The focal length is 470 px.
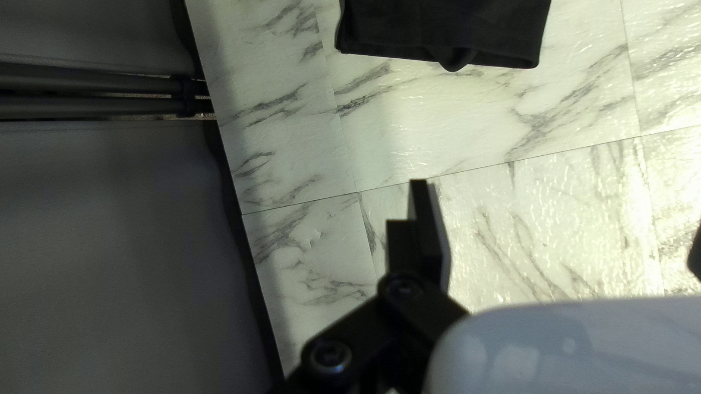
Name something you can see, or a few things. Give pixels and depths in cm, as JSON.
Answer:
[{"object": "shirt", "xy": [446, 9], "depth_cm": 47.0}]

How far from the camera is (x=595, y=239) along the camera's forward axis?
1.615ft

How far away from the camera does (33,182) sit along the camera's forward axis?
382 mm

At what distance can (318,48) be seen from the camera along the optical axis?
1.764ft

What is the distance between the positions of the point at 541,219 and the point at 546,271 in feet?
0.199

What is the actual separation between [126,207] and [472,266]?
372 millimetres

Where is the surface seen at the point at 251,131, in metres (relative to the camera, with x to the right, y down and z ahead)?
(-0.120, -0.079, 0.576)

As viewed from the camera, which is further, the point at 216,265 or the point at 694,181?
the point at 216,265

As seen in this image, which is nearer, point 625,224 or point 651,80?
point 651,80

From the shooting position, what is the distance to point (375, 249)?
0.561 meters

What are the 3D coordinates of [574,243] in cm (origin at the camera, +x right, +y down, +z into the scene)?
(24.4, 5.0, 49.9)

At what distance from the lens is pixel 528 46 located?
0.460 metres

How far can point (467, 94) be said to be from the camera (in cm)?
50.3

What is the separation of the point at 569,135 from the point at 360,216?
24.8cm

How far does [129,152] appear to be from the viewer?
481mm

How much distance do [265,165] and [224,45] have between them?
0.491 ft

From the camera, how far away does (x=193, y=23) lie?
1.874 feet

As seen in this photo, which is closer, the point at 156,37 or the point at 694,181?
the point at 694,181
